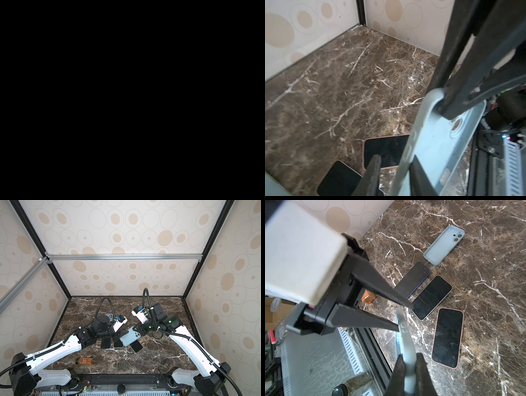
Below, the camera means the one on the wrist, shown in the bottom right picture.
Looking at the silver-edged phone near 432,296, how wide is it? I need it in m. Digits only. 0.070
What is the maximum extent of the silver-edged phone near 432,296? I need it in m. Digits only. 0.146
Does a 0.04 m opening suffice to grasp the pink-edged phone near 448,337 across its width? no
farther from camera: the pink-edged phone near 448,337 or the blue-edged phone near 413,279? blue-edged phone
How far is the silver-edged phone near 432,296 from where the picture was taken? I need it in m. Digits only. 0.366
